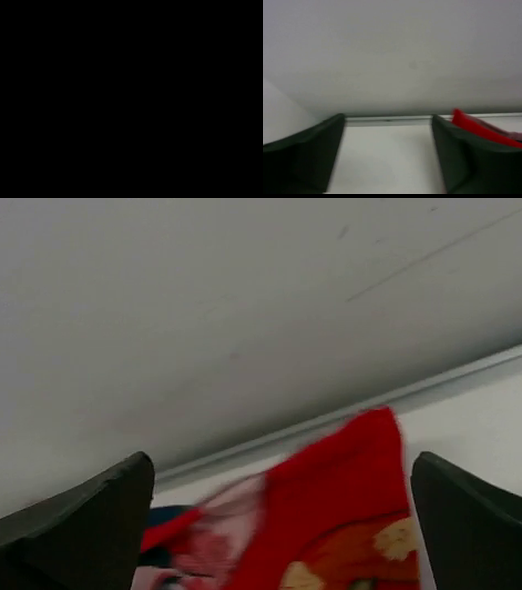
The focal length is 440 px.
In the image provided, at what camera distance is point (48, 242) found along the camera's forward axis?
30.4 centimetres

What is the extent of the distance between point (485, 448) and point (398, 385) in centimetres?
13.2

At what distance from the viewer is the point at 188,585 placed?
522 mm

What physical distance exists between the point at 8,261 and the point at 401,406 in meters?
0.391

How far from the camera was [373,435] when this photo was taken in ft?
1.463

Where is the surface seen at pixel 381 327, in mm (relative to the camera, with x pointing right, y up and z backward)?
(115, 64, -411)

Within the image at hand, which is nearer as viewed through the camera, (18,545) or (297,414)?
(18,545)

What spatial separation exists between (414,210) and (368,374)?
227mm

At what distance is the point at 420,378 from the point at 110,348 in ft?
1.108

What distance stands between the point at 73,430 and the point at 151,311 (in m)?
0.290

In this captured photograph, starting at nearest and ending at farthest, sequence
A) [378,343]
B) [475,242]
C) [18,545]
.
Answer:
[18,545] → [475,242] → [378,343]

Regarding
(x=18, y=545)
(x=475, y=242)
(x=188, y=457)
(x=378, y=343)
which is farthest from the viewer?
(x=188, y=457)

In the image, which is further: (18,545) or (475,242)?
(475,242)

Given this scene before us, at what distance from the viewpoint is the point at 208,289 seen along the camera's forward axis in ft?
1.166

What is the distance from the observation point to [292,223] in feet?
0.978

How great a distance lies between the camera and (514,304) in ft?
1.264

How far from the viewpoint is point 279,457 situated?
55.6cm

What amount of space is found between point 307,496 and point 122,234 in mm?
316

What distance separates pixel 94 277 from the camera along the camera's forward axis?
1.103ft

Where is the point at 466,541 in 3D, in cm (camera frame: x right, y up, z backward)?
(5.0, -3.6, -10.2)

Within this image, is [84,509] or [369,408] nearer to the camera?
[84,509]

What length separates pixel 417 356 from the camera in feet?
1.502

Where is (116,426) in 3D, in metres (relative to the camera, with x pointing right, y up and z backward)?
(-0.189, -0.042, -0.584)
